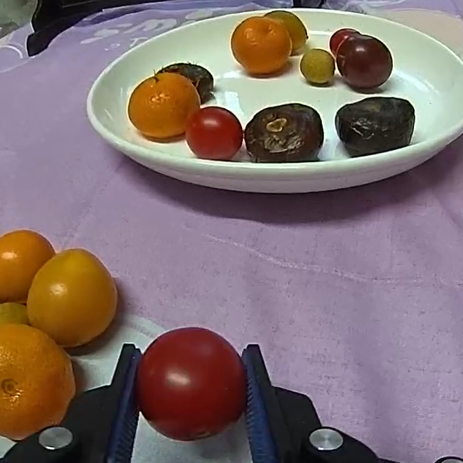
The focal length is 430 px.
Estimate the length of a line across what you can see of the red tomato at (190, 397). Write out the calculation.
Physical size ≈ 3.0 cm
Opposite edges: (190, 327), (190, 440)
Size in pixels = 440 − 327 = 113 px
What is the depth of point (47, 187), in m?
0.258
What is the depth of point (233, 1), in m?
0.448
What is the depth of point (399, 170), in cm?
18.1
